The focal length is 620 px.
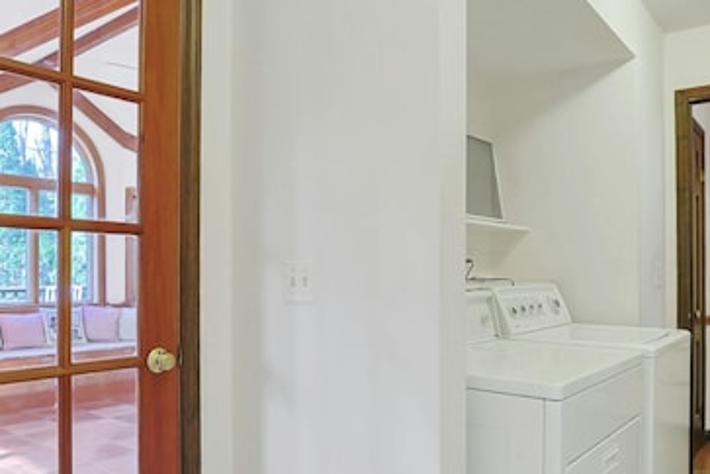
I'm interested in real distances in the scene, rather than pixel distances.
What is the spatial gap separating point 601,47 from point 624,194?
65 centimetres

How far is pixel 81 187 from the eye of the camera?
1.55 meters

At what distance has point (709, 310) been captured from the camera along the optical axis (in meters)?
4.02

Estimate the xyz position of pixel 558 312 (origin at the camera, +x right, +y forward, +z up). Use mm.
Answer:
(931, 2761, -349)

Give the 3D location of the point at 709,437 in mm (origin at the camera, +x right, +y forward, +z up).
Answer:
(2362, 3929, -1340)

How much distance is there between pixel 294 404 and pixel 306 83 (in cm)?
85

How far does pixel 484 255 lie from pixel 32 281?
2141mm

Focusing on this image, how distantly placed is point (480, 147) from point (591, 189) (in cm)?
57

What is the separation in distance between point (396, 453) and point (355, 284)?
1.36 feet

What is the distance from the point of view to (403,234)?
1.42 meters

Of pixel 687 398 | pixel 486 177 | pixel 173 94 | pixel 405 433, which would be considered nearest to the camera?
pixel 405 433

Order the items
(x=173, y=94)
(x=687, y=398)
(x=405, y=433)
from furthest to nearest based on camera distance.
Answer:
(x=687, y=398) > (x=173, y=94) > (x=405, y=433)

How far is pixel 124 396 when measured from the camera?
1.60 metres

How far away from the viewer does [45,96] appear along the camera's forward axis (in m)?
1.50

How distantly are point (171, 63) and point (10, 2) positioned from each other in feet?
1.25

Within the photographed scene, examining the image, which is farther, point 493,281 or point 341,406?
point 493,281

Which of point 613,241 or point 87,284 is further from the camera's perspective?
point 613,241

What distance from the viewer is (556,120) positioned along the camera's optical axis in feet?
10.00

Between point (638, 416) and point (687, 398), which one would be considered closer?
point (638, 416)

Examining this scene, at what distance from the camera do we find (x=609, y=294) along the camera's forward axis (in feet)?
9.26

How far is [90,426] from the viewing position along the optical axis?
5.05 ft

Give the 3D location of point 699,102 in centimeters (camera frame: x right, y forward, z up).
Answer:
(182, 326, 70)

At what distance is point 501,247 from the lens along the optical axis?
10.2 ft
